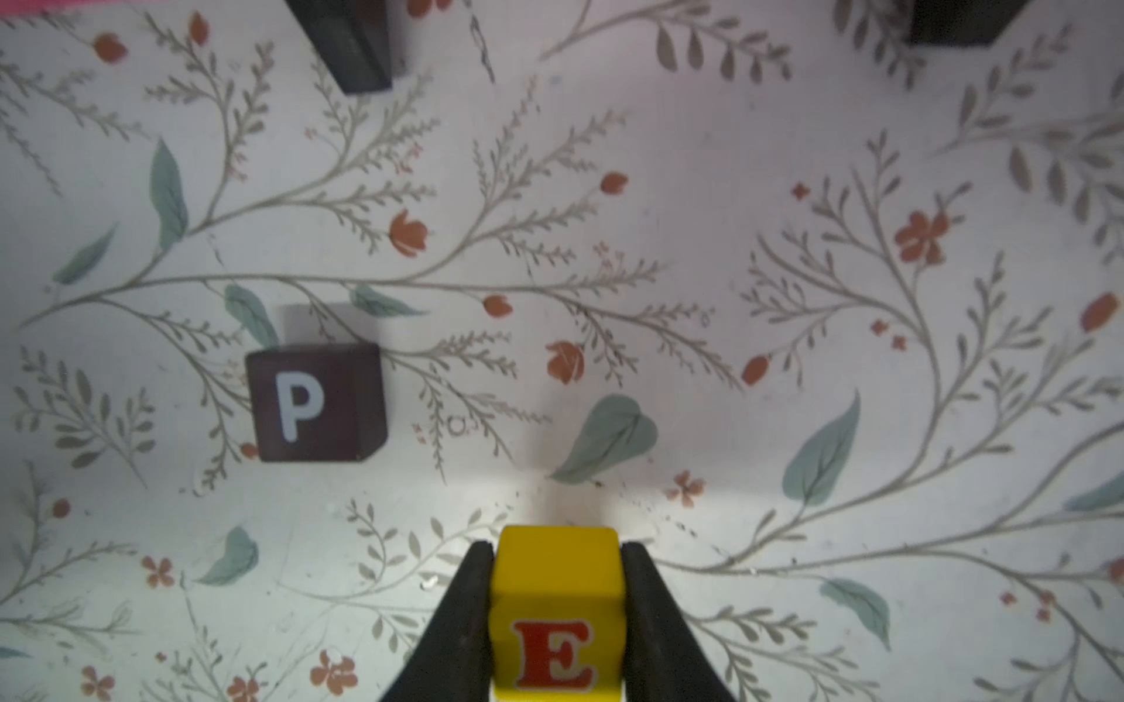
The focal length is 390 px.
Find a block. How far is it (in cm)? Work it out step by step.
Position in the image: (556, 618)
Edges: (489, 613), (624, 613)
Size in pixels = 624 - 489 = 135 px
Physical size ≈ 2.7 cm
Depth = focal length * physical size / size in pixels = 390 * 2.7 / 135 = 7.8 cm
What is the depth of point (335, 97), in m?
0.108
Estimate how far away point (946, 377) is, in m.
0.105
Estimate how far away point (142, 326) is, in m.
0.123
